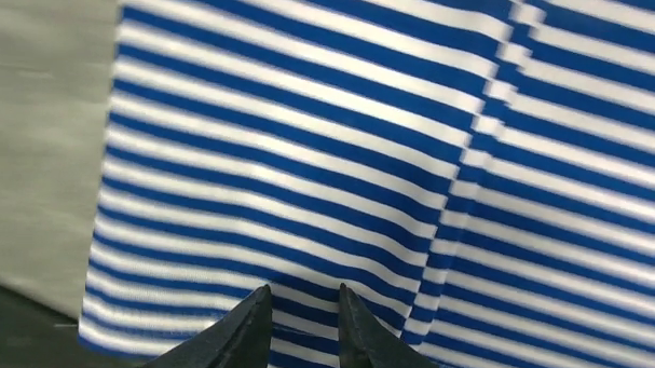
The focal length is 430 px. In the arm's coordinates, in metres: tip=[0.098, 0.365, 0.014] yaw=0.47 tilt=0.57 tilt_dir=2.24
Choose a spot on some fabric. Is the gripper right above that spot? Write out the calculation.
Fabric: pixel (435, 150)
Where the gripper would land: (303, 297)
Gap right in the picture: about 0.041 m
Gap up in the picture: about 0.051 m
Picture right, in the arm's axes = (cos(yaw), sin(yaw)) = (cos(0.47), sin(0.47)) = (0.892, 0.453)
Picture up, in the arm's axes = (-sin(yaw), cos(yaw)) = (-0.453, 0.892)
Move = gap right * picture right + gap up * picture up = 0.041 * (0.892, 0.453) + 0.051 * (-0.453, 0.892) = (0.013, 0.064) m
Target = tip + move = (0.098, 0.365) + (0.013, 0.064) = (0.111, 0.429) m
Length of the move = sqrt(0.013^2 + 0.064^2) = 0.065 m
Lined up (within 0.02 m)? 0.065 >= 0.02, so no
